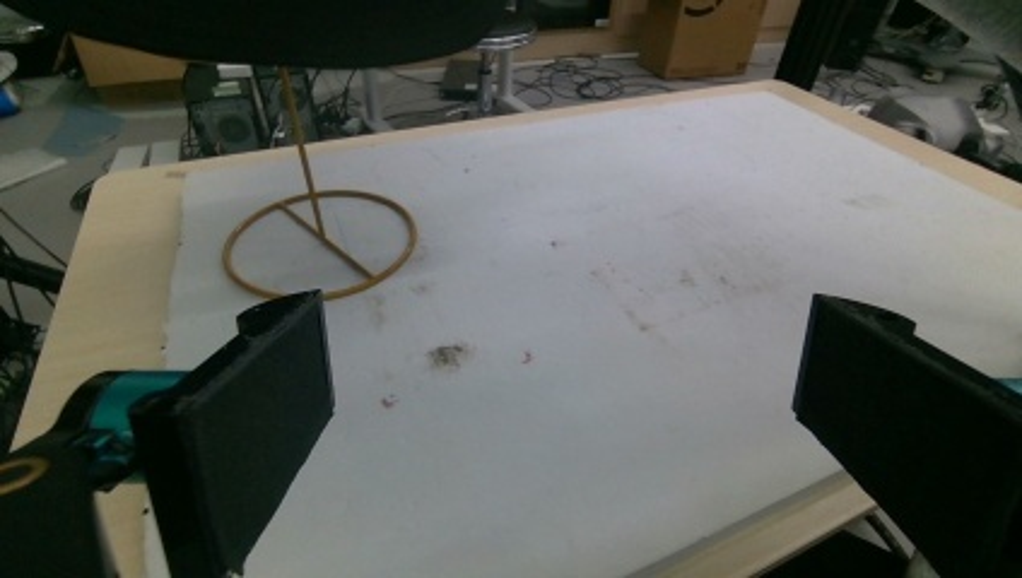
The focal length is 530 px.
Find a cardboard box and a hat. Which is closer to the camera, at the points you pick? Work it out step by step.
Cardboard box: pixel (697, 42), depth ≈ 258.5 cm
Hat: pixel (295, 32), depth ≈ 25.4 cm
Compare the depths: 25.4 < 258.5
Closer to the camera: hat
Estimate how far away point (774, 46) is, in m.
3.096
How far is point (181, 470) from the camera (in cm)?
5.6
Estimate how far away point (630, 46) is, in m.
2.950
